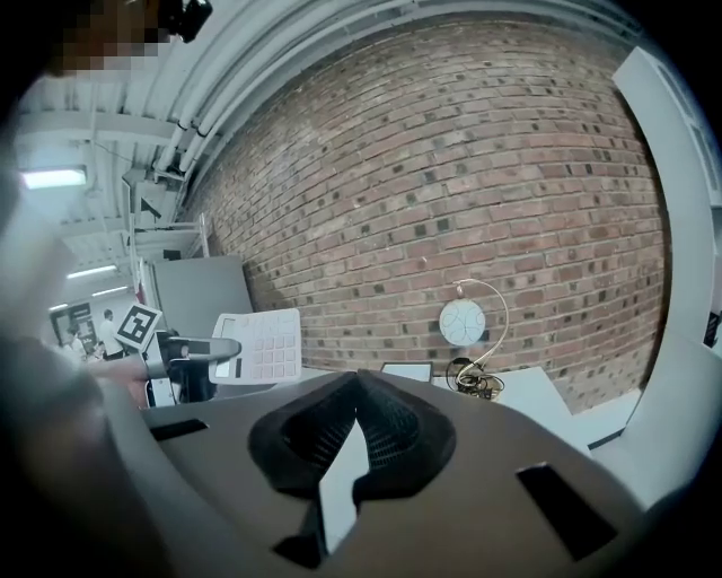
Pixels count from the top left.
Operator: Tell me the distance from the viewpoint to point x=319, y=227.
Robot: 72.3 centimetres
Operator: What's the depth to point x=309, y=189?
Robot: 70.7 centimetres
Operator: Tell me the distance from the camera to point x=280, y=288.
Robot: 90.5 centimetres
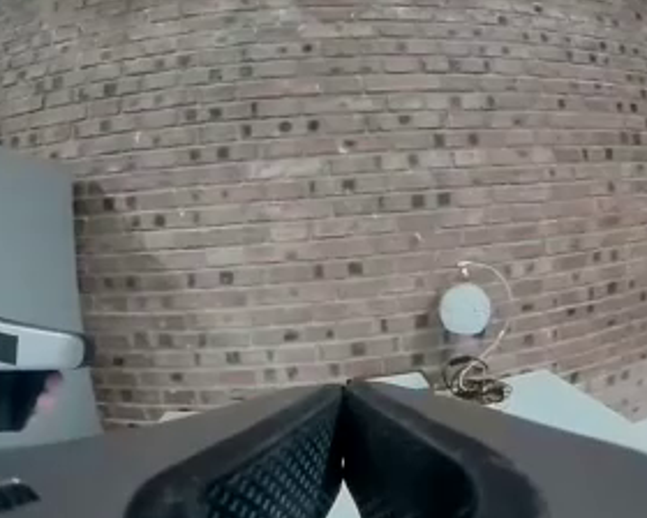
Operator: Tell me the distance from the viewpoint to point x=357, y=354.
Robot: 101.3 centimetres
Operator: What's the depth to point x=493, y=454?
Robot: 6.1 centimetres
Operator: Tell me the distance from the camera to point x=551, y=216.
Robot: 97.9 centimetres
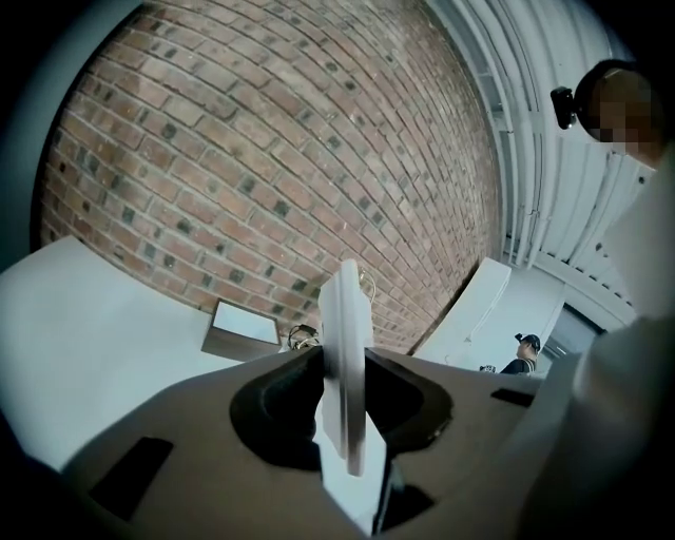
Operator: Tell me the distance from the viewpoint to point x=445, y=237.
Robot: 80.0 centimetres
Operator: What's the depth to point x=446, y=322?
Robot: 114.6 centimetres
Operator: Tell me the distance from the camera to point x=209, y=185.
Robot: 29.8 centimetres
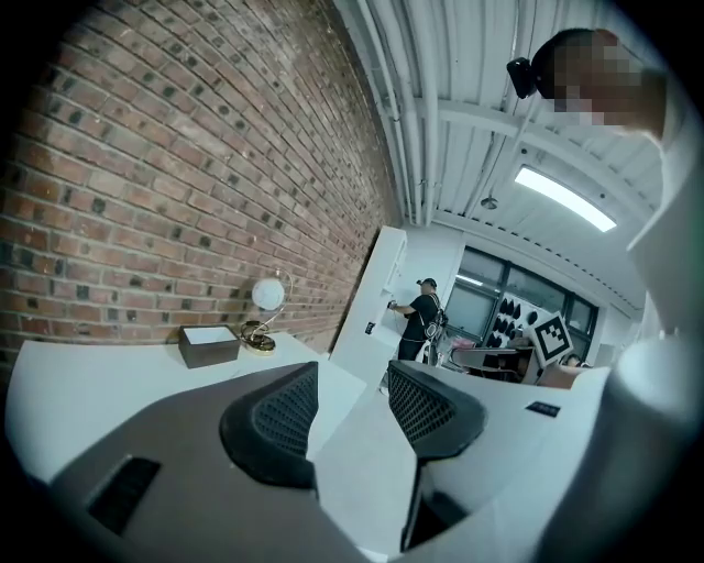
Operator: Tell me the distance from the viewpoint to point x=331, y=291.
Robot: 139.5 centimetres
Operator: What's the depth to point x=341, y=144?
Robot: 83.4 centimetres
Operator: Tell me the distance from the camera to point x=411, y=298.
Robot: 258.8 centimetres
